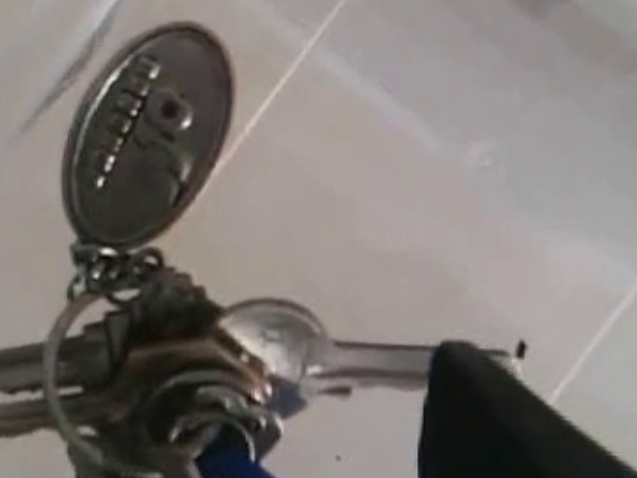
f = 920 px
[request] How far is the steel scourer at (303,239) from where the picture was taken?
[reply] I can't answer that: there isn't a steel scourer in the photo.
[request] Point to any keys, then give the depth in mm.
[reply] (160,375), 141 millimetres
